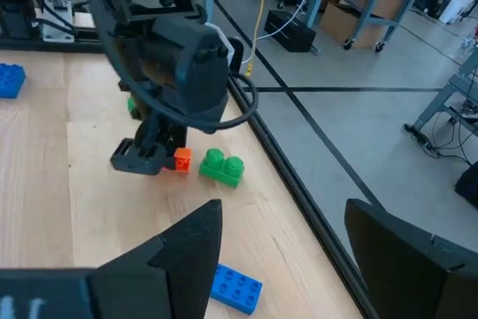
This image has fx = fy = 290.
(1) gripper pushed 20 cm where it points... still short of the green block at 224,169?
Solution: Yes.
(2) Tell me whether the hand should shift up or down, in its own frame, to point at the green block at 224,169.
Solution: Down.
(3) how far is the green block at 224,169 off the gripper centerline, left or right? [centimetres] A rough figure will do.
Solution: Left by 6 cm.
